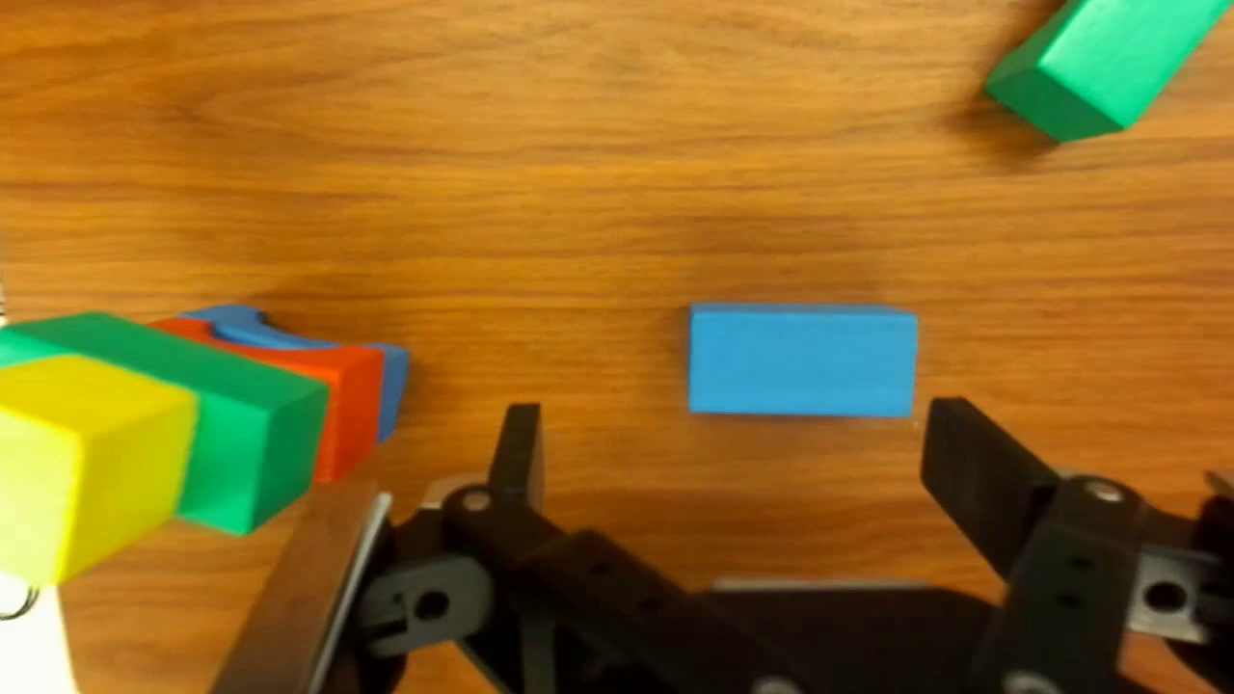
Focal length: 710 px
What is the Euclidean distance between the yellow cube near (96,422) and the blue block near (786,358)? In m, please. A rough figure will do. About 0.15 m
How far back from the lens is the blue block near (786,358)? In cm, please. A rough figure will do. About 19 cm
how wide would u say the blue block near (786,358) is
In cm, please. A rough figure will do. About 3 cm
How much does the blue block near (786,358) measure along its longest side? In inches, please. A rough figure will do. About 2 in
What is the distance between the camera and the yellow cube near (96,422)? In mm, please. About 122 mm
